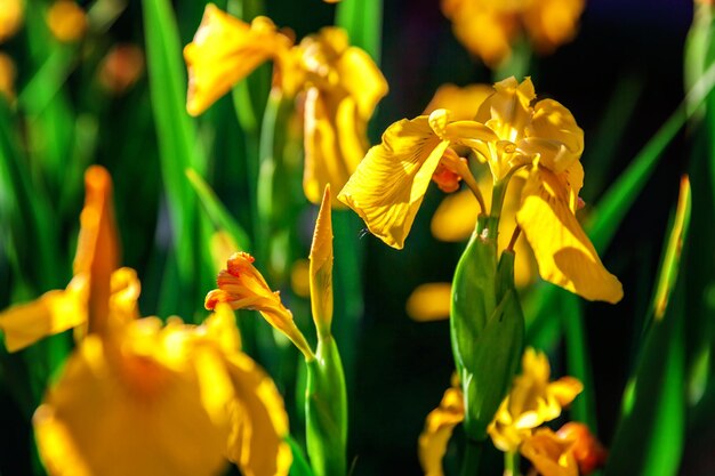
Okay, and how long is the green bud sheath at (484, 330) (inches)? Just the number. 2.5
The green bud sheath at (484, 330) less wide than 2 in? Yes
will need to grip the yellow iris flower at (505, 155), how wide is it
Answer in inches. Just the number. 3.2
